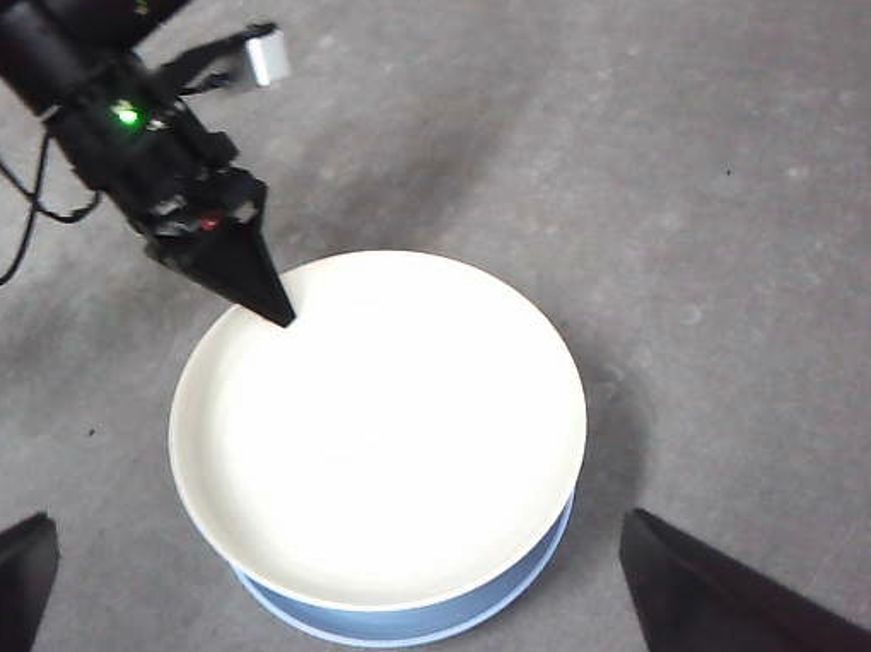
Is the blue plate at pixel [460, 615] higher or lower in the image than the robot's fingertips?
lower
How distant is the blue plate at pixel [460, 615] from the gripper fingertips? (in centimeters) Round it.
~26 cm
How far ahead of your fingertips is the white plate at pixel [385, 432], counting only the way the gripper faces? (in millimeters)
~247 mm
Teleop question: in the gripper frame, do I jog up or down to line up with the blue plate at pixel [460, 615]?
down
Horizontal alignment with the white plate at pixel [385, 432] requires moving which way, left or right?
right
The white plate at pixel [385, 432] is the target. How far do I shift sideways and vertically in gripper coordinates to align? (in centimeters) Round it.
right by 2 cm, down by 11 cm
